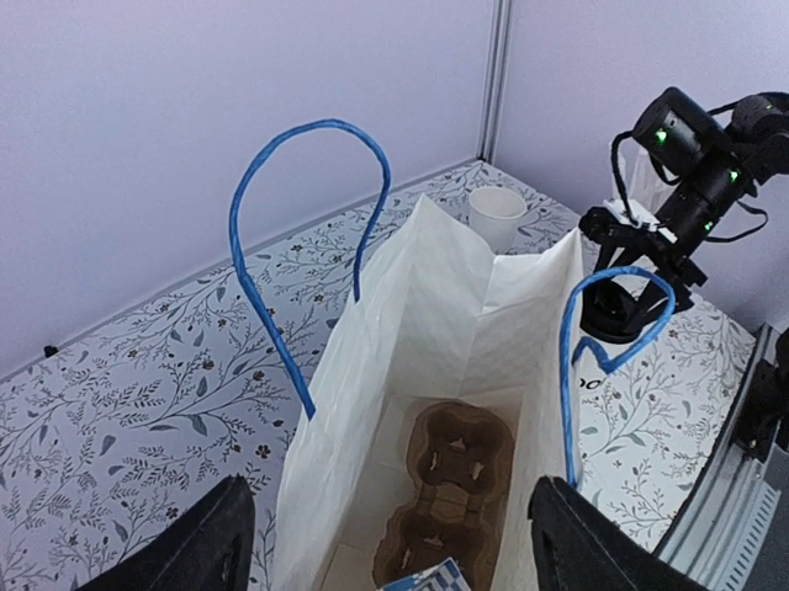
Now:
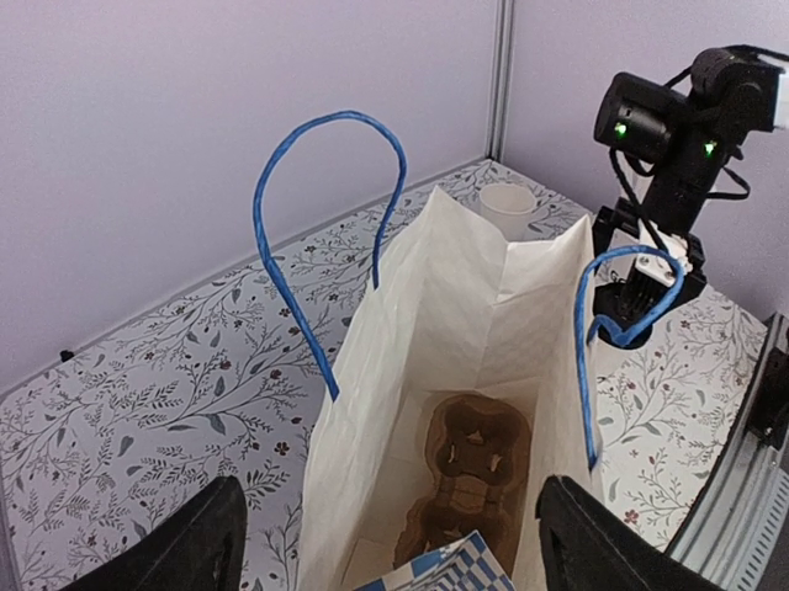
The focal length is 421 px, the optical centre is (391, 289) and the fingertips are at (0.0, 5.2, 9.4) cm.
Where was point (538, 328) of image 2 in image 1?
[523, 339]
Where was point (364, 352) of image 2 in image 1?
[343, 366]
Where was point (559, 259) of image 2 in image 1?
[546, 272]
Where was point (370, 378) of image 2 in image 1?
[349, 392]
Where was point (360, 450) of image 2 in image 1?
[338, 465]
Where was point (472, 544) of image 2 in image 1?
[447, 570]
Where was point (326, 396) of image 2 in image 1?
[302, 414]
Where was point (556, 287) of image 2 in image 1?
[543, 299]
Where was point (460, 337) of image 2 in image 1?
[444, 347]
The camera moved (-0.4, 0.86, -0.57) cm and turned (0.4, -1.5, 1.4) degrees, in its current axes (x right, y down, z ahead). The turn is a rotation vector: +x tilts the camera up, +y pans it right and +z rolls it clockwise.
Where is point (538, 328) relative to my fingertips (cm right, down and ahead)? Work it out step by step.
Match in image 1: (523, 339)
Lens distortion: too large to triangulate
Estimated depth ≈ 32.0 cm
Right of the camera ≈ 11.7 cm
Down from the camera ≈ 3.1 cm
From the fingertips = (right, down, depth) − fingertips = (11.7, 3.1, 32.0) − (0.0, 5.2, 9.4) = (11.7, -2.1, 22.6) cm
Between the fingers? no
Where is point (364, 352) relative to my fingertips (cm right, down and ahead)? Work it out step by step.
Match in image 1: (343, 366)
Lens distortion: small
Corrected for the turn = (343, 366) rotated by (-0.4, 1.5, -1.4) degrees = (356, 370)
Shift in y = 370 − 352 = 18 px
Pixels from centre = 370 − 289 = 81 px
Depth = (focal length × move down − pixels from centre × move ahead) / shift = (421 × 0.86 − 81 × (-0.57)) / 18 = (362.06 − (-46.17)) / 18 = 408.23 / 18 = 22.7 cm
Right of the camera = (x − centre x) × depth / focal length = (364 − 391) × 22.7 / 421 = -1.5 cm
Down from the camera = (y − centre y) × depth / focal length = (352 − 289) × 22.7 / 421 = 3.4 cm
From the fingertips = (right, down, depth) − fingertips = (-1.5, 3.4, 22.7) − (0.0, 5.2, 9.4) = (-1.5, -1.8, 13.3) cm
Between the fingers? no
